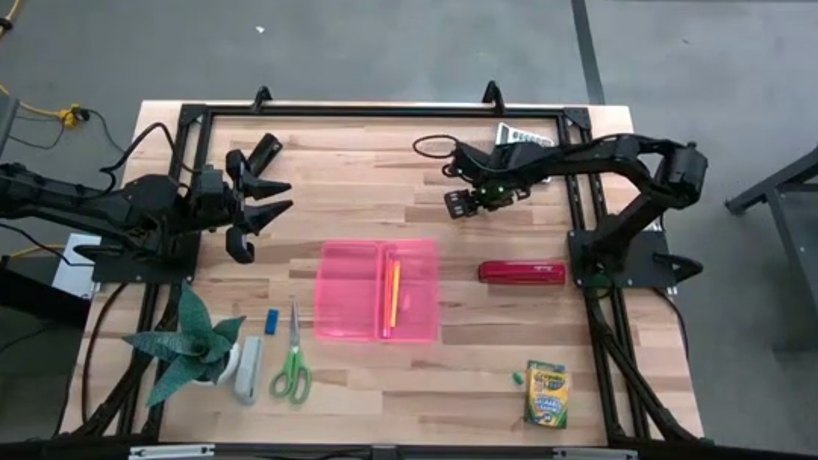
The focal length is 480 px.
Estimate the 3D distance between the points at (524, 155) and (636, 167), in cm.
18.3
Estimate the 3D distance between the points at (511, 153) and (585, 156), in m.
0.135
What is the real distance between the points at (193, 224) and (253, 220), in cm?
9.5
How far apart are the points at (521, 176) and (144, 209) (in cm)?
60.0
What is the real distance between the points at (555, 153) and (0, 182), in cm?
90.7
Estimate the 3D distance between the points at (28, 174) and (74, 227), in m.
0.135
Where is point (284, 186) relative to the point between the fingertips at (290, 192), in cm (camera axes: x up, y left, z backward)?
1.0, 1.1, -0.7
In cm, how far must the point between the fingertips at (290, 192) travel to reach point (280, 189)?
2.2
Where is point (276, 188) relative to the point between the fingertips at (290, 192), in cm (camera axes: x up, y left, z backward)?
0.7, 2.4, -0.9
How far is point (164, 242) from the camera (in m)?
0.918
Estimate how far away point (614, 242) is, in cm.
88.8
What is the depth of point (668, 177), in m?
0.684
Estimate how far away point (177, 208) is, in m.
0.725
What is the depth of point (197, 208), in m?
0.755
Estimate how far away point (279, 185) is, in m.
0.783
